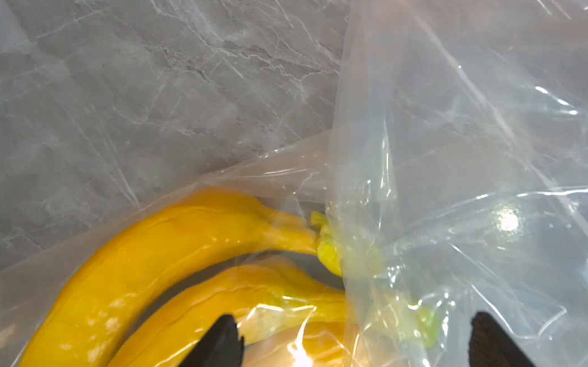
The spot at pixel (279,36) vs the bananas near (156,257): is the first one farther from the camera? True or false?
True.

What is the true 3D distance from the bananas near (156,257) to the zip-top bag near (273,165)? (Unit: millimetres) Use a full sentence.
The direct distance between the bananas near (156,257) and the zip-top bag near (273,165) works out to 77 mm.

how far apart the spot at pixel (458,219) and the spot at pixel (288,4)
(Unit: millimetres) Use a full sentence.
The Euclidean distance from the spot at pixel (458,219) to the spot at pixel (288,4) measures 160 mm.

